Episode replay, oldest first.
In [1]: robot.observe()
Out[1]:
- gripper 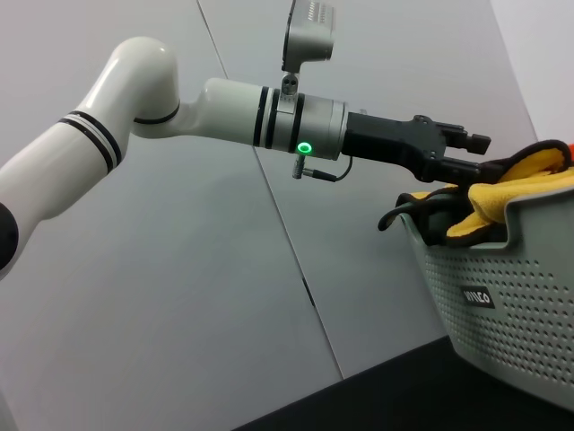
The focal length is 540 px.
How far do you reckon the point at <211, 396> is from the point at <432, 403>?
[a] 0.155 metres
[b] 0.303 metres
b
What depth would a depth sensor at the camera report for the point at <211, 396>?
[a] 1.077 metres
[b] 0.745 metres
b
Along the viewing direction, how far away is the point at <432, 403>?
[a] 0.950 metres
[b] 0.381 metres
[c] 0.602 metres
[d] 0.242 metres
c
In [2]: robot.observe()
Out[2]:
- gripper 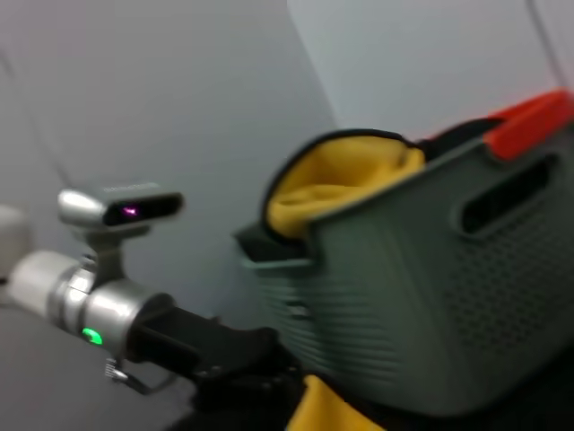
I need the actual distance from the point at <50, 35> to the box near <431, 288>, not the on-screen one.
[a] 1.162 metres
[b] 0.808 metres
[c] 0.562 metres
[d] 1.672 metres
c
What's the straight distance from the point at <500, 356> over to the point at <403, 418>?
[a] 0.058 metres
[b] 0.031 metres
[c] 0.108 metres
c
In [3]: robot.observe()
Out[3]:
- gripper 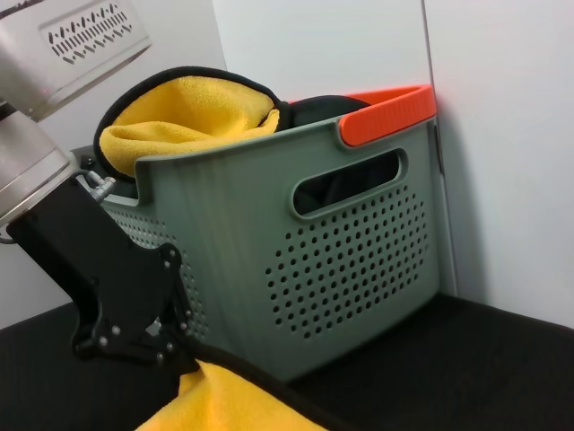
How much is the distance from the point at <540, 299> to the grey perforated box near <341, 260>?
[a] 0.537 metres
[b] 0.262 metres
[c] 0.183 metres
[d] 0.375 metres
c
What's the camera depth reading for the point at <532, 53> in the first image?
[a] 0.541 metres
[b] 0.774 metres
b
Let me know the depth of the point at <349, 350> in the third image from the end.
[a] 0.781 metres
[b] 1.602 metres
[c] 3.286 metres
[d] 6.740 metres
a
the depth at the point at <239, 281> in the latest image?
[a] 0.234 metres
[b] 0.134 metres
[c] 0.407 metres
c
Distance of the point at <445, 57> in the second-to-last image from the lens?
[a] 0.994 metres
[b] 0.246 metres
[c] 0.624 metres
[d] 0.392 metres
c
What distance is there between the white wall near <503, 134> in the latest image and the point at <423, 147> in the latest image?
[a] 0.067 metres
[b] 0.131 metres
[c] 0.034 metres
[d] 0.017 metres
a
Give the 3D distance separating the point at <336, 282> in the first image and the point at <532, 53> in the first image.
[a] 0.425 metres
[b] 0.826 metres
a
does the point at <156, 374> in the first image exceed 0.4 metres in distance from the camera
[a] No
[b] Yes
b
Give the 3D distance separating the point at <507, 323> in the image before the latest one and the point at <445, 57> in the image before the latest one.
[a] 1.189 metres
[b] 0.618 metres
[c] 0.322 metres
c
